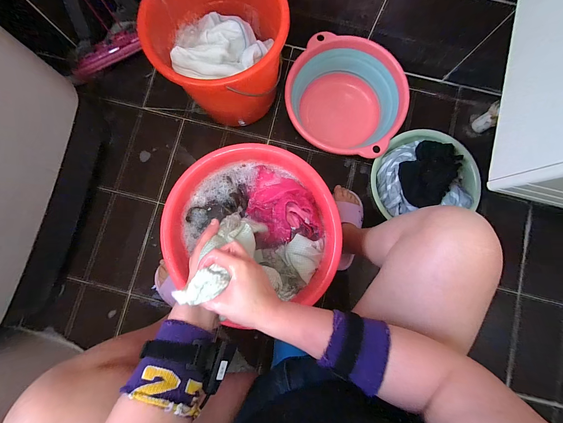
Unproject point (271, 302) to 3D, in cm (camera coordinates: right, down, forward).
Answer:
(-1.3, 11.9, 32.5)

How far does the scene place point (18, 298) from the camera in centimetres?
70.6

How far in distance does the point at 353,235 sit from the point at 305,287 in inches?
12.09

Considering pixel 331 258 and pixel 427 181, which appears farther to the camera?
pixel 427 181

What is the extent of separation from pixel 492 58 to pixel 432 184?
0.49 m

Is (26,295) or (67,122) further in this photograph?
(26,295)

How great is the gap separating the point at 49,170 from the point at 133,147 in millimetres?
279

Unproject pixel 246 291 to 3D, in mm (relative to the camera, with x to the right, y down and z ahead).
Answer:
(-45, 103, 318)

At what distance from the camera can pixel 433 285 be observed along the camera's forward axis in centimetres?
34.0

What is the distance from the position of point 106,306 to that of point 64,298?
11.7cm

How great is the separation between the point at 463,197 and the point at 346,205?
30.8 cm

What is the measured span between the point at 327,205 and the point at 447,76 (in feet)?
2.36

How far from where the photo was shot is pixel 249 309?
313 mm

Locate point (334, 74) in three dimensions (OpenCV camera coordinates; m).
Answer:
(0.177, -0.454, 0.822)

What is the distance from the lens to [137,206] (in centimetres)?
89.3

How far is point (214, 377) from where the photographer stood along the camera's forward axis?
0.35 metres

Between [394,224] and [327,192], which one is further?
[327,192]

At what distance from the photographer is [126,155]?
85.0 centimetres

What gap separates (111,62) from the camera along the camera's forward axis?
813mm

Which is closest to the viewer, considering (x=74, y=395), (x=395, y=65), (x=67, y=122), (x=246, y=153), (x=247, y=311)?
(x=247, y=311)

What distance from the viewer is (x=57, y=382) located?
0.35 metres

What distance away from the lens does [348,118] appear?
855mm

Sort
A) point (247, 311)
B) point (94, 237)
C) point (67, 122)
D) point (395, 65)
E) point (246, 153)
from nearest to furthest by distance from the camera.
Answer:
point (247, 311)
point (246, 153)
point (67, 122)
point (395, 65)
point (94, 237)
